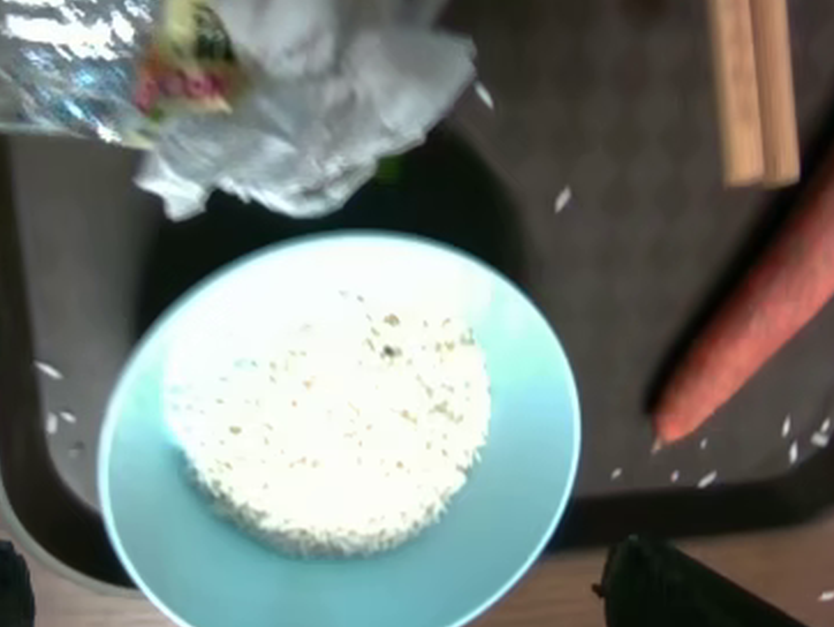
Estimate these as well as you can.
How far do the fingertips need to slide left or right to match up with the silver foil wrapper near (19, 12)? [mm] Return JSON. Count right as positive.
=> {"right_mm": -66}
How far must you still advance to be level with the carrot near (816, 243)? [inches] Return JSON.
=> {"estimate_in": 5}
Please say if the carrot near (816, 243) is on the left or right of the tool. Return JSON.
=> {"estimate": "right"}
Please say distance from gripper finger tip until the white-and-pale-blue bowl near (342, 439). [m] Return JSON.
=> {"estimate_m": 0.12}
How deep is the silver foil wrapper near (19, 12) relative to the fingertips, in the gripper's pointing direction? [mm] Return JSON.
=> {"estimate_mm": 110}
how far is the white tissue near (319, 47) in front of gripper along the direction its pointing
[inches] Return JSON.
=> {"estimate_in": 4}
